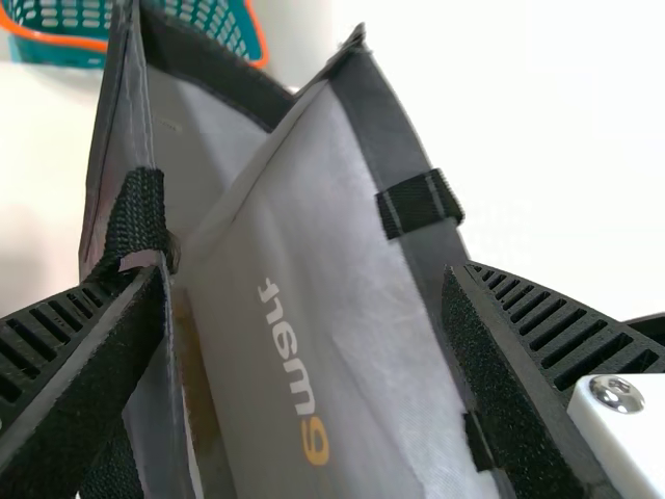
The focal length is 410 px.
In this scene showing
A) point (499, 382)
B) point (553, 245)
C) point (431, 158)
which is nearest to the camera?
point (499, 382)

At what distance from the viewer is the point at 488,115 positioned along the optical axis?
1.801 feet

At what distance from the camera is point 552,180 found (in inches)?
19.57

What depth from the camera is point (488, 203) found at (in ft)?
1.871

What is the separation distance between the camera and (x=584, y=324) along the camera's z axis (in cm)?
8.1

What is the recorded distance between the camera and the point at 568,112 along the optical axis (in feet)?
1.543

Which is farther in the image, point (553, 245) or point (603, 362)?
point (553, 245)

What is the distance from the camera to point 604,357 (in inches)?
2.97

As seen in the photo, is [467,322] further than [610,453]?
Yes

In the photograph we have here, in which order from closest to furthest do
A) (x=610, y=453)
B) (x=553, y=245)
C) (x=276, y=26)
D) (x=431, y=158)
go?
(x=610, y=453) < (x=553, y=245) < (x=431, y=158) < (x=276, y=26)

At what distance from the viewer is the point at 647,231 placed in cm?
42.7

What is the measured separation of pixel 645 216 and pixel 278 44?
2.538 feet

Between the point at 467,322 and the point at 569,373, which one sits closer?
the point at 569,373

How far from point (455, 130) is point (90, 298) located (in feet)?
1.906

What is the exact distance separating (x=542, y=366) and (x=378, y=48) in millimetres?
706

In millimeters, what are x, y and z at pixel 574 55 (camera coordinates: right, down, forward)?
(273, -219, 458)

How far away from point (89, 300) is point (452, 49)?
2.001 ft

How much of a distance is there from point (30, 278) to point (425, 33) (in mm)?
609

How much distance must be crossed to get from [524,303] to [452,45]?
58.3 centimetres

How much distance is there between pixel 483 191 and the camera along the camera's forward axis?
1.881 ft

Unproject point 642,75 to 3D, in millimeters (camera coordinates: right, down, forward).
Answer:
(321, -180, 418)

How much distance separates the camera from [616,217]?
0.448 metres

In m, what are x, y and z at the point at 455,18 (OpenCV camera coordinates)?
(0.171, -0.323, 0.566)
